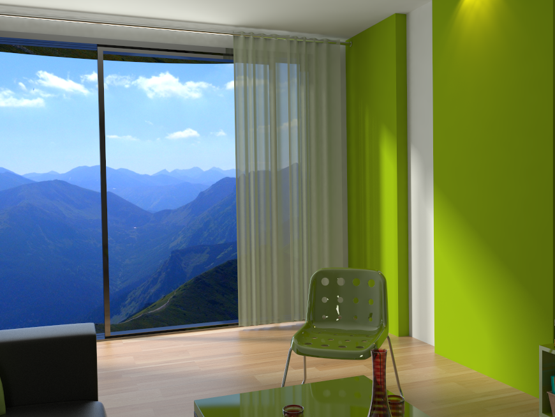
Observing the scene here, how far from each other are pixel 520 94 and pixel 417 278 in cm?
177

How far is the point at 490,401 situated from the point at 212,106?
344 inches

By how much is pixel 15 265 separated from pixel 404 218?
787cm

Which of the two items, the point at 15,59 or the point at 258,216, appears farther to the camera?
the point at 15,59

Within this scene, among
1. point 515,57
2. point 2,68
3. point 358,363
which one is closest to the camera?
point 515,57

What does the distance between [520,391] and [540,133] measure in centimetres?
152

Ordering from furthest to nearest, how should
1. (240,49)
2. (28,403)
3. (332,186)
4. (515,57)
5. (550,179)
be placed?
(332,186)
(240,49)
(515,57)
(550,179)
(28,403)

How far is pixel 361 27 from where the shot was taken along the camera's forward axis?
494 cm

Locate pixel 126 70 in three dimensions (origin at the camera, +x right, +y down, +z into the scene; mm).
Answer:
(-2837, -2592, 10698)

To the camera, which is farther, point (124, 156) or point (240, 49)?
point (124, 156)

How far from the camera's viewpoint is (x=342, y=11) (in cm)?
449

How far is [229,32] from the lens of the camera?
191 inches

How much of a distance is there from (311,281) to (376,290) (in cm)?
38

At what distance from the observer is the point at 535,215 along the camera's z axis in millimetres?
3219

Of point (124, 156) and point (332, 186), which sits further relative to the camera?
point (124, 156)

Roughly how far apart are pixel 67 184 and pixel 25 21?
6296mm

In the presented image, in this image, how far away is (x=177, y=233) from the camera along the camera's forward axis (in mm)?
11001

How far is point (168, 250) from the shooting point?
432 inches

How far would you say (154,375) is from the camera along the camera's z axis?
3799 mm

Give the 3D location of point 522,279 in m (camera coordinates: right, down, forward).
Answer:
(1.45, 0.42, 3.33)

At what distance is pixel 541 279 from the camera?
319 centimetres

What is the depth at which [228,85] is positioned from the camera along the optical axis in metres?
11.0

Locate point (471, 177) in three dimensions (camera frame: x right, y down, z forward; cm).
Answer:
(129, -20, 374)
